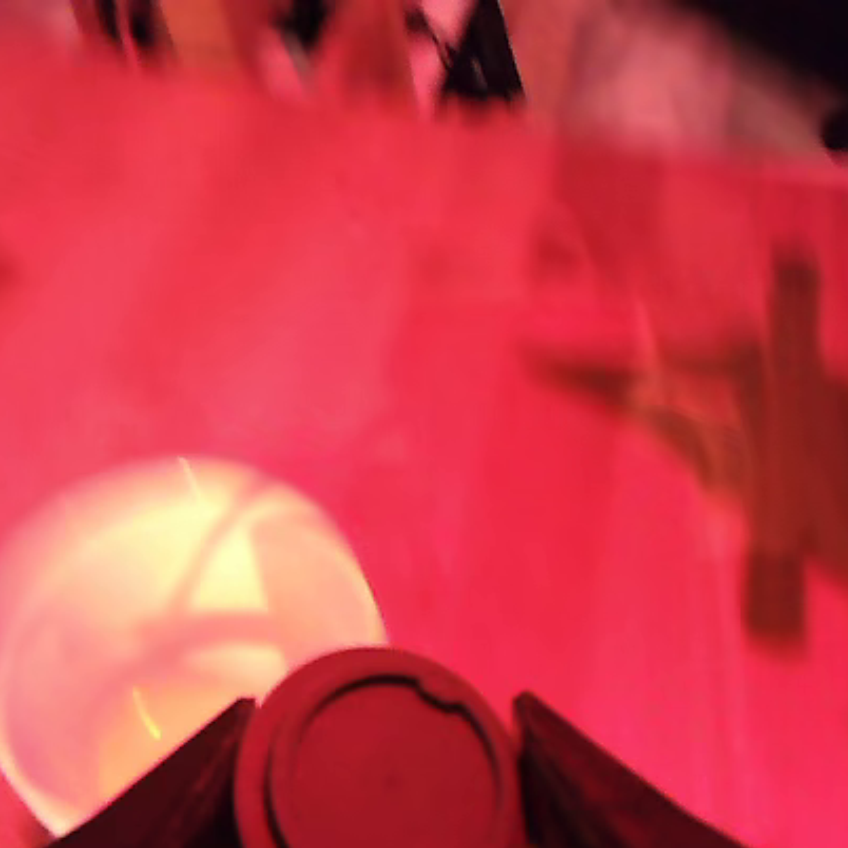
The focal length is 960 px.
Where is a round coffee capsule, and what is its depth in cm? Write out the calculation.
Position in the image: (380, 821)
Edge pixels: (239, 820), (518, 792)
Apparent span = √((518 - 239)² + (820 - 792)²) = 280 px
True span ≈ 3.3 cm
Distance from the camera = focal length · true span / apparent span = 960 · 3.3 / 280 = 11.3 cm
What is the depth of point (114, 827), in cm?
9.5
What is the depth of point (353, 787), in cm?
11.2
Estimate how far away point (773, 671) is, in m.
0.28
